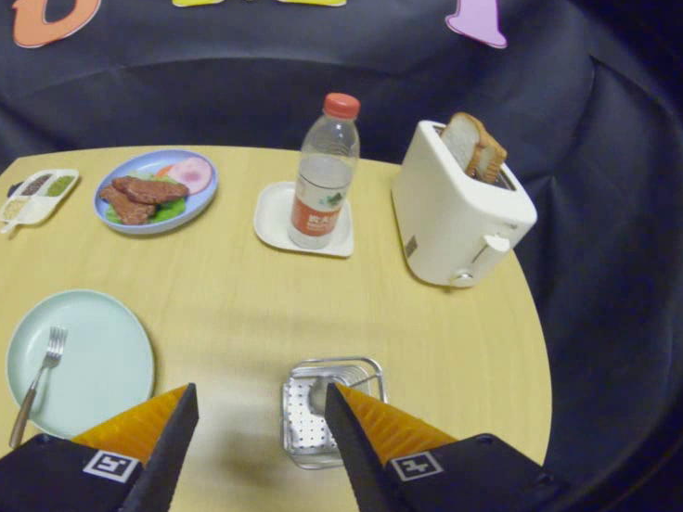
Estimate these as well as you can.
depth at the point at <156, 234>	36.5cm
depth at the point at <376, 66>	50.1cm
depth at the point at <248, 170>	49.7cm
